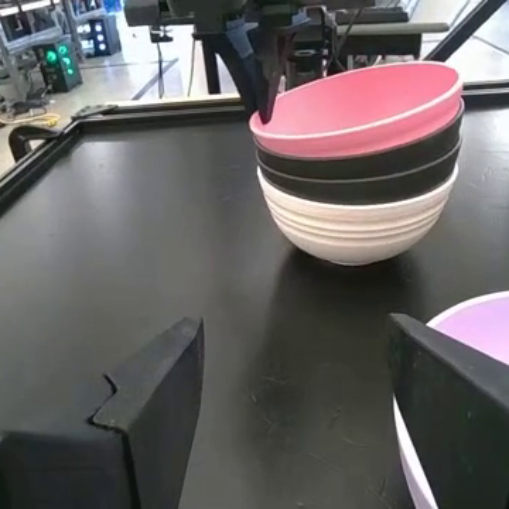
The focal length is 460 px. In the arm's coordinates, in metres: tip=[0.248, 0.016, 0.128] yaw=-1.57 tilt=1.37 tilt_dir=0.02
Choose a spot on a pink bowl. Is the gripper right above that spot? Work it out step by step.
Pink bowl: pixel (372, 108)
Where the gripper would land: below the picture
Gap right in the picture ≈ 0.085 m
Gap up in the picture ≈ 0.314 m
Picture right, in the arm's axes = (cos(yaw), sin(yaw)) = (cos(-1.57), sin(-1.57)) = (0.001, -1.000)
Picture up, in the arm's axes = (-sin(yaw), cos(yaw)) = (1.000, 0.001)
Move = gap right · picture right + gap up · picture up = 0.085 · (0.001, -1.000) + 0.314 · (1.000, 0.001) = (0.314, -0.085) m
Target = tip + move = (0.248, 0.016) + (0.314, -0.085) = (0.562, -0.069) m
Distance to move = √(0.314² + (-0.085)²) = 0.325 m
Lined up (within 0.02 m)? 0.325 ≥ 0.02, so no
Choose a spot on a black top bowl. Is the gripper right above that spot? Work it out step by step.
Black top bowl: pixel (395, 188)
Where the gripper would land: below the picture
Gap right in the picture ≈ 0.074 m
Gap up in the picture ≈ 0.189 m
Picture right, in the arm's axes = (cos(yaw), sin(yaw)) = (cos(-1.57), sin(-1.57)) = (0.001, -1.000)
Picture up, in the arm's axes = (-sin(yaw), cos(yaw)) = (1.000, 0.001)
Move = gap right · picture right + gap up · picture up = 0.074 · (0.001, -1.000) + 0.189 · (1.000, 0.001) = (0.189, -0.074) m
Target = tip + move = (0.248, 0.016) + (0.189, -0.074) = (0.437, -0.058) m
Distance to move = √(0.189² + (-0.074)²) = 0.203 m
Lined up (within 0.02 m)? 0.203 ≥ 0.02, so no
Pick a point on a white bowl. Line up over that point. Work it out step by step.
White bowl: pixel (347, 233)
Where the gripper would land: below the picture
Gap right in the picture ≈ 0.043 m
Gap up in the picture ≈ 0.185 m
Picture right, in the arm's axes = (cos(yaw), sin(yaw)) = (cos(-1.57), sin(-1.57)) = (0.001, -1.000)
Picture up, in the arm's axes = (-sin(yaw), cos(yaw)) = (1.000, 0.001)
Move = gap right · picture right + gap up · picture up = 0.043 · (0.001, -1.000) + 0.185 · (1.000, 0.001) = (0.185, -0.043) m
Target = tip + move = (0.248, 0.016) + (0.185, -0.043) = (0.433, -0.027) m
Distance to move = √(0.185² + (-0.043)²) = 0.190 m
Lined up before the move (within 0.02 m)? 0.190 ≥ 0.02, so no
